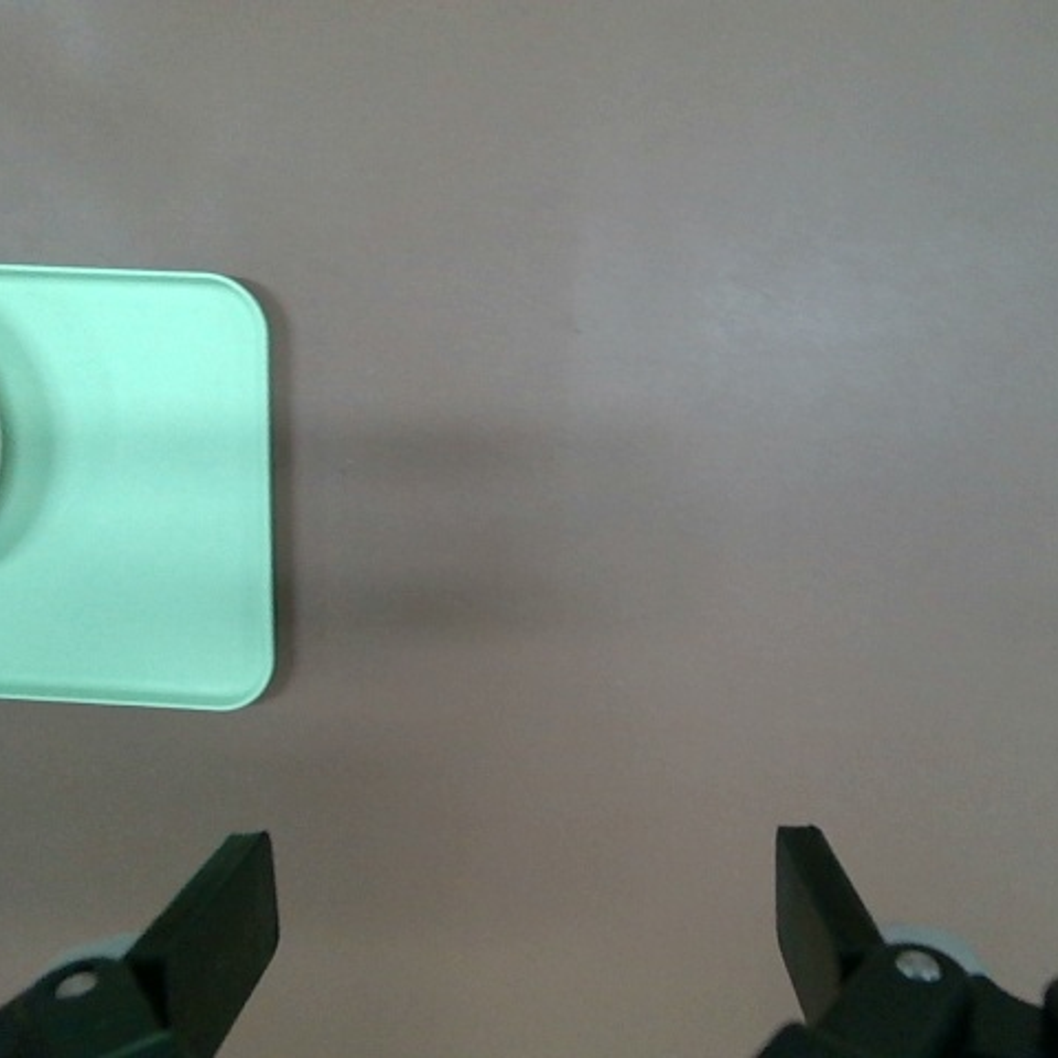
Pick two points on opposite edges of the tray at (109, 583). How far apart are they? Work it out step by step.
Real span ≈ 26.7 cm
Opposite edges: (71, 699), (79, 269)
Span in pixels = √((79 − 71)² + (699 − 269)²) = 430 px
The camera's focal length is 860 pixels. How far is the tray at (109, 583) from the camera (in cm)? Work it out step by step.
Depth = focal length × real span ÷ span in pixels = 860 × 26.7 ÷ 430 = 53.4 cm
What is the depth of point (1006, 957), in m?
0.557
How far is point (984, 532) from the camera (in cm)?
50.9
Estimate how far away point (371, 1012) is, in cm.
57.9
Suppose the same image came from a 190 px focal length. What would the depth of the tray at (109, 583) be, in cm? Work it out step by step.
Depth = focal length × real span ÷ span in pixels = 190 × 26.7 ÷ 430 = 11.8 cm
